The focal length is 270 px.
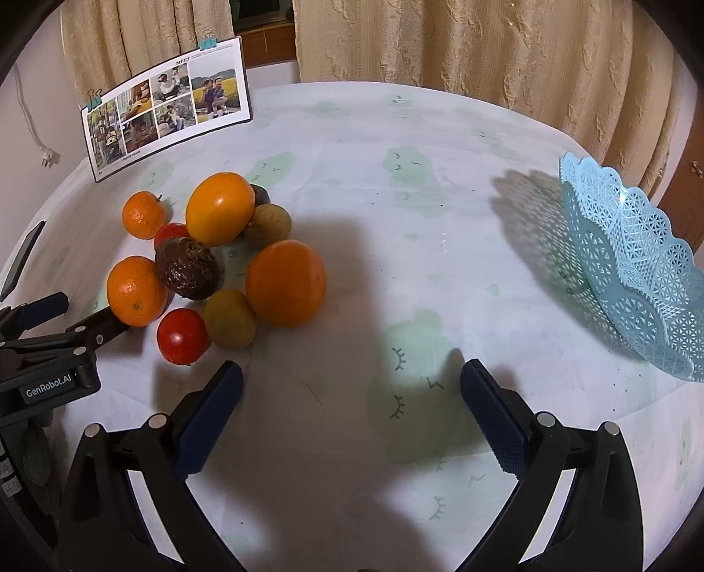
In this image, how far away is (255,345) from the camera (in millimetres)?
122

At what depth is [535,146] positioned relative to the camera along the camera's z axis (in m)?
0.28

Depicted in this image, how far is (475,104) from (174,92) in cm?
46.8

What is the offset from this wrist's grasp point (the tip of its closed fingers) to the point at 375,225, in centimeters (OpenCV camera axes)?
(1.5, -7.7, 3.9)

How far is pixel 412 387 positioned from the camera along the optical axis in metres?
0.11

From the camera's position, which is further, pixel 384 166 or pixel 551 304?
pixel 384 166

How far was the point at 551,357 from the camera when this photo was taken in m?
0.11

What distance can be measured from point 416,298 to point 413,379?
0.139 ft

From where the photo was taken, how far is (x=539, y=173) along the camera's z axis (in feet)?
0.74

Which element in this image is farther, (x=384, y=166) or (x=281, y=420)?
(x=384, y=166)

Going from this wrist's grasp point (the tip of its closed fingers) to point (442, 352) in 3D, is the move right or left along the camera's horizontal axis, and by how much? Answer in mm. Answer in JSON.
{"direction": "right", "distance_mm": 42}

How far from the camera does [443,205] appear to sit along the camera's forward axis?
0.595 ft

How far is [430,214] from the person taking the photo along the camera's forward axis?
0.17 meters

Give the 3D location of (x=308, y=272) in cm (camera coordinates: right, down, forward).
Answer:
(-1.7, -0.7, 11.0)

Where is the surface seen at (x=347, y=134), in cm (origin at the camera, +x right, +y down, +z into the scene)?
(-0.1, -16.5, 25.7)

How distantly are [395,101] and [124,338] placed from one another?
0.43 meters

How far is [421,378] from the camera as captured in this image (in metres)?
0.11

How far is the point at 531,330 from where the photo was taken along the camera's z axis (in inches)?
4.77

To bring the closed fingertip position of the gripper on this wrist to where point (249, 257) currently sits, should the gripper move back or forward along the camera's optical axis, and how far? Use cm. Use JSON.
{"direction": "forward", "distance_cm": 2.7}

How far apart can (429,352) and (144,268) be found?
0.15 m

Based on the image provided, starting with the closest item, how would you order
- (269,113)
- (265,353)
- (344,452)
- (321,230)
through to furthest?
(344,452) → (265,353) → (321,230) → (269,113)

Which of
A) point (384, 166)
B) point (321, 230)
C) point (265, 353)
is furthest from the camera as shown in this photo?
point (384, 166)

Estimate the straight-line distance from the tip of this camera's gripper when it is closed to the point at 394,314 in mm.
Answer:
32

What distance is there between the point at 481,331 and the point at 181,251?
15.8cm

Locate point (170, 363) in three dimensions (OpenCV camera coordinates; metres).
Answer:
(-0.094, 0.039, 0.115)

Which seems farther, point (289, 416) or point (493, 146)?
point (493, 146)

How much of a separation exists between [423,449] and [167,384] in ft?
0.41
